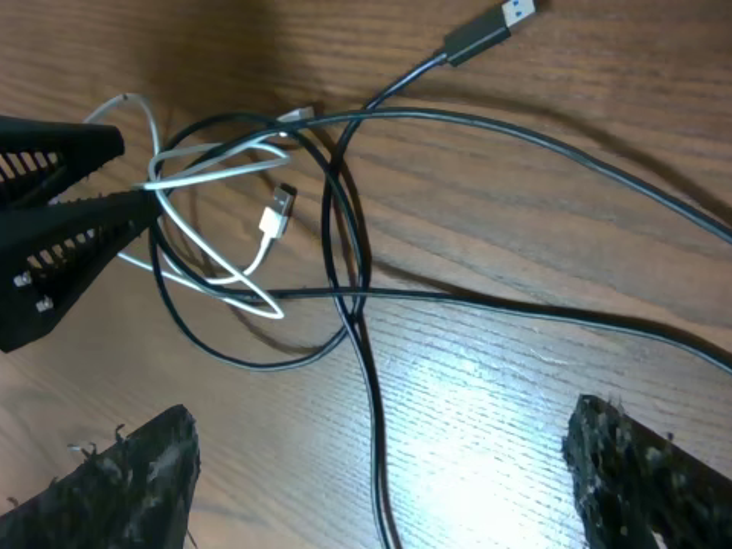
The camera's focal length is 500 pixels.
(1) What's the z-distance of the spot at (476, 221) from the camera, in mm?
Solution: 227 mm
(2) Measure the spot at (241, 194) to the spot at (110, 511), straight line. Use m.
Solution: 0.237 m
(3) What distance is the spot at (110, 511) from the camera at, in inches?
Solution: 2.8 in
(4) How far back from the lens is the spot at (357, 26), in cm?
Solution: 24.0 cm
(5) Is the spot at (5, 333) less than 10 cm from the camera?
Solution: no
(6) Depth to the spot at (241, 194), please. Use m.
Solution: 0.290 m
